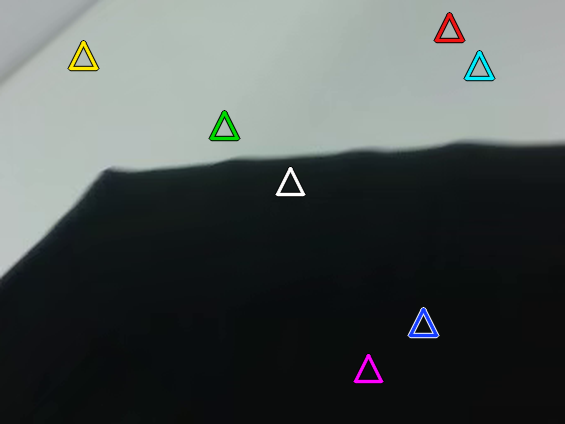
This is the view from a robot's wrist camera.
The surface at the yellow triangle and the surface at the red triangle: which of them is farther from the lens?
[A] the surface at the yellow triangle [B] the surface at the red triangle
A
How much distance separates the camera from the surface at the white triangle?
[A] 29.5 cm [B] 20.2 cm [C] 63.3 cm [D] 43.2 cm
C
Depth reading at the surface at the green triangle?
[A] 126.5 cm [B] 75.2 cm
B
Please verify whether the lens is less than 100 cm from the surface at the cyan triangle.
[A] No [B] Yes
B
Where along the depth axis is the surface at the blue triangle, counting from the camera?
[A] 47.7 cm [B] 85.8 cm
A
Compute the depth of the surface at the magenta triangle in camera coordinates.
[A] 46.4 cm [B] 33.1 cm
A
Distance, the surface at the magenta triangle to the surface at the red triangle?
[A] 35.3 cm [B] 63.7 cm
A
